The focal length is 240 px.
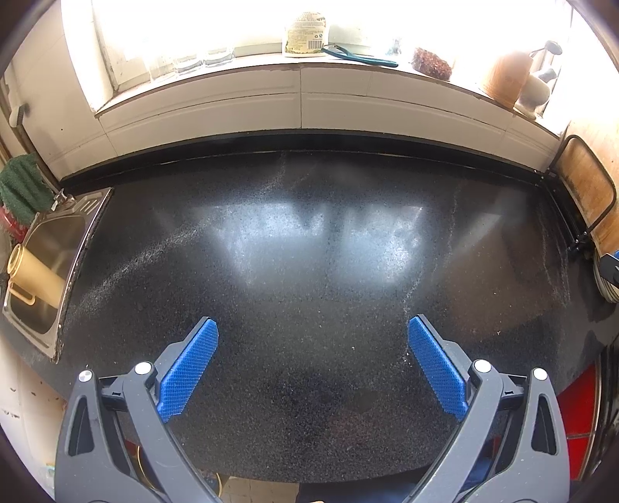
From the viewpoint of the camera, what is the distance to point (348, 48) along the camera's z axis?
1.027 feet

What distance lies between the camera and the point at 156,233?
12.81 inches

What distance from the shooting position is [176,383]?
6.7 centimetres

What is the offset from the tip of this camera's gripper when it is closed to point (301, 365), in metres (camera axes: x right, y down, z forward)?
(-0.010, 0.089, 0.107)

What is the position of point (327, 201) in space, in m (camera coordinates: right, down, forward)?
(0.025, -0.077, 0.357)

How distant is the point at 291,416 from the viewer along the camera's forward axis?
20.8 cm

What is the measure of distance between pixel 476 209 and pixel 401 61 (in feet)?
1.001

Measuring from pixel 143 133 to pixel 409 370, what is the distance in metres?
0.614

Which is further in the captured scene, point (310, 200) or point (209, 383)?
point (310, 200)

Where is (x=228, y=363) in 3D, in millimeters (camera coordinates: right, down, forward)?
(-92, 126, 236)

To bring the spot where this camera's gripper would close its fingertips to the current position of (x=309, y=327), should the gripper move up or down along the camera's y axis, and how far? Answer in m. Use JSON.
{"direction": "down", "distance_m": 0.052}

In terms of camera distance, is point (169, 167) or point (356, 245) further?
point (169, 167)

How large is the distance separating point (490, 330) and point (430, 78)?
41.0 cm

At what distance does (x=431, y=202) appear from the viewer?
14.26 inches

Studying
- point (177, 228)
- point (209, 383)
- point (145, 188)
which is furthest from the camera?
point (145, 188)

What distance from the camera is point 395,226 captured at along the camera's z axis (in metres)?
0.334

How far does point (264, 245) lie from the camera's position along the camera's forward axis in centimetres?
31.5

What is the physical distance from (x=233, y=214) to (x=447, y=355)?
33.0cm

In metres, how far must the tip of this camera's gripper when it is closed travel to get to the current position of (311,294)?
0.152

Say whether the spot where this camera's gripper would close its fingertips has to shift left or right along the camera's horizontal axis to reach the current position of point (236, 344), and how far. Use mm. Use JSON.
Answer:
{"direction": "left", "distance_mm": 85}

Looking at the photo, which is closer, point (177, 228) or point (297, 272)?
point (297, 272)

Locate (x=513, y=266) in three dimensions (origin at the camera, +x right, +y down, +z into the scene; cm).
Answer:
(35.3, 2.6, 30.0)

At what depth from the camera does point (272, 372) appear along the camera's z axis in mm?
233

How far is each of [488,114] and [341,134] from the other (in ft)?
1.046

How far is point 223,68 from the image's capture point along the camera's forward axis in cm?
28.7

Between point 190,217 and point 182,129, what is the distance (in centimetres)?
19.7

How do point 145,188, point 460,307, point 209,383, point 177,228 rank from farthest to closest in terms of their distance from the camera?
1. point 145,188
2. point 177,228
3. point 460,307
4. point 209,383
